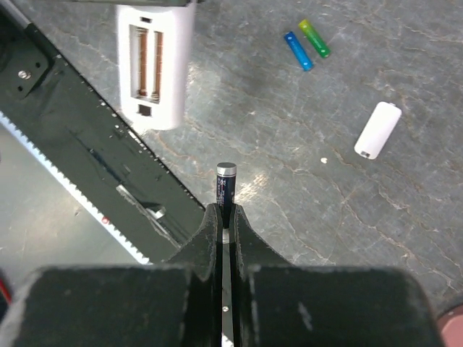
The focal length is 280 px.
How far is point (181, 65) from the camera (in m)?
0.174
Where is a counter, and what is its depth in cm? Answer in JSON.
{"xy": [290, 180], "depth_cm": 34.0}
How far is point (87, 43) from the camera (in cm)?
33.1
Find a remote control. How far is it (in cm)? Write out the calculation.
Position in the image: (177, 79)
Edge pixels: (118, 65), (187, 65)
Size in the image = 187 − 118 = 69 px
Physical size ≈ 4.4 cm
Distance from the camera = focal length × physical size ÷ size in the image = 280 × 4.4 ÷ 69 = 17.9 cm
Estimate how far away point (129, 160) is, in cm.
36.1
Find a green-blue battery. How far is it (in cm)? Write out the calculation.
Position in the image: (315, 37)
Edge pixels: (301, 21), (327, 56)
Size in the image = √((327 − 301)² + (56 − 21)²) = 44 px
Physical size ≈ 4.5 cm
Distance from the camera = focal length × physical size ÷ size in the image = 280 × 4.5 ÷ 44 = 28.6 cm
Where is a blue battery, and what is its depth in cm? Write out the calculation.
Position in the image: (297, 50)
Edge pixels: (287, 33), (309, 69)
Size in the image = √((309 − 287)² + (69 − 33)²) = 42 px
Physical size ≈ 4.3 cm
Distance from the camera = focal length × physical size ÷ size in the image = 280 × 4.3 ÷ 42 = 28.7 cm
